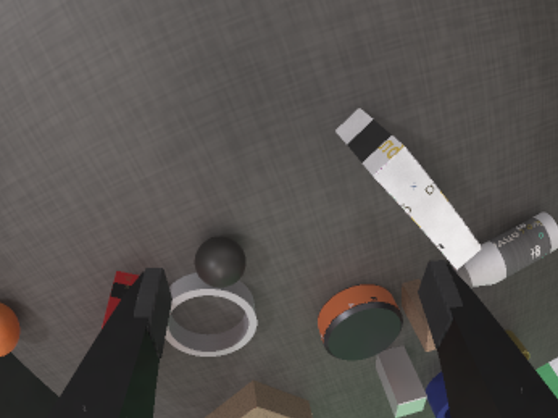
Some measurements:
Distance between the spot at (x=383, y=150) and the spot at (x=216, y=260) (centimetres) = 15.0
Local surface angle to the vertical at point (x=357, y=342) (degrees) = 90
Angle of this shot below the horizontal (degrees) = 59
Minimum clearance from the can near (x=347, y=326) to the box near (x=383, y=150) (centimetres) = 8.2
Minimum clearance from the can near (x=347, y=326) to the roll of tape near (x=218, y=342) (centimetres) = 6.7
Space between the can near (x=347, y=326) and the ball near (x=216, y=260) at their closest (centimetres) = 10.3
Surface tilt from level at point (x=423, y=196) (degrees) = 0
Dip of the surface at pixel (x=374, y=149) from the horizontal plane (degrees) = 90
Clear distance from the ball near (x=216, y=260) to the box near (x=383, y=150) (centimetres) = 11.8
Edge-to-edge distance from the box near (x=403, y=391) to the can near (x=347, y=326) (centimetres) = 4.0
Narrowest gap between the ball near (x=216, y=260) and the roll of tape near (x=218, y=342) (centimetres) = 0.6
